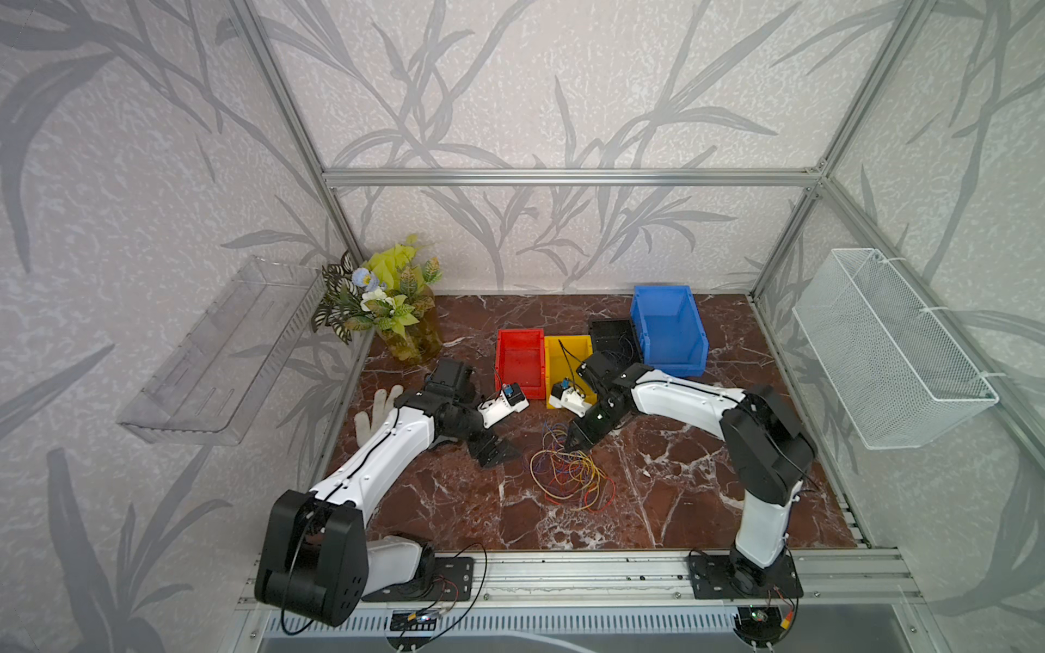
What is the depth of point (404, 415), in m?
0.58
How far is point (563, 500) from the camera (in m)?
0.84
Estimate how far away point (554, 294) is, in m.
1.25
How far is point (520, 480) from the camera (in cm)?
87.4
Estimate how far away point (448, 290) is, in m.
1.27
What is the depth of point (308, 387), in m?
0.94
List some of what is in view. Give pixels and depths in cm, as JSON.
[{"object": "artificial plant in vase", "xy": [387, 293], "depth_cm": 91.3}]
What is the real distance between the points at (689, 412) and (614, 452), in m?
0.38
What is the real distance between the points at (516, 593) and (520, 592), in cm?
0.6
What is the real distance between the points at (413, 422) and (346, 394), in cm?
60.6
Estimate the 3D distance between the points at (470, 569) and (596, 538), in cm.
24.9
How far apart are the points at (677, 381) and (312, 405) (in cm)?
84.0
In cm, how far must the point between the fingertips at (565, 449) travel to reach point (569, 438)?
3.6
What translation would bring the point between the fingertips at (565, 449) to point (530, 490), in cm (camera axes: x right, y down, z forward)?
-7.6, 8.4, -1.0
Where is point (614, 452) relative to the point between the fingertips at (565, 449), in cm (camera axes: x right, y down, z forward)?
11.2, 2.1, 4.6
